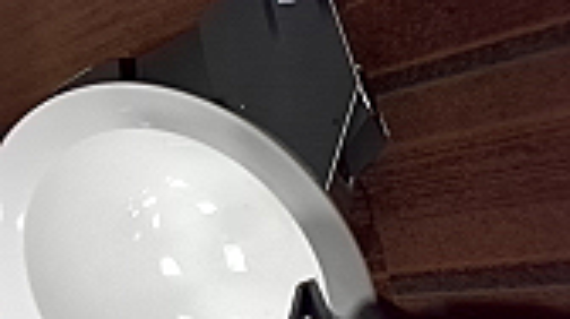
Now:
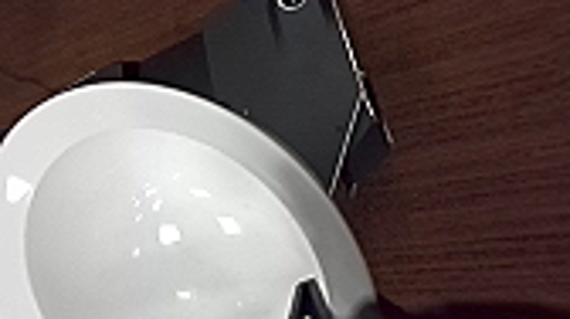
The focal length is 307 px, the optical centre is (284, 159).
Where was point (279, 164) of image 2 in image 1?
moved
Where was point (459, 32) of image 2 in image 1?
out of view
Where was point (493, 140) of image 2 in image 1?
[459, 42]
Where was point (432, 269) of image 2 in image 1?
[403, 172]
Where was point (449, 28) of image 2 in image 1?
out of view
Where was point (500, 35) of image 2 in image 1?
out of view
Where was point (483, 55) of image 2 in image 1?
out of view
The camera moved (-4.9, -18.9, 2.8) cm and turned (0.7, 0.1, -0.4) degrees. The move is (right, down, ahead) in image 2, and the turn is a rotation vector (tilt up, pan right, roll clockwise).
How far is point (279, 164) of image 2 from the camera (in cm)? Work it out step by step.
Same point in image 1: it moved, so can't triangulate
Estimated depth ≈ 14.4 cm
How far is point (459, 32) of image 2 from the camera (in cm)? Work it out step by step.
Same point in image 1: out of view, so can't triangulate
Estimated depth ≈ 59.4 cm
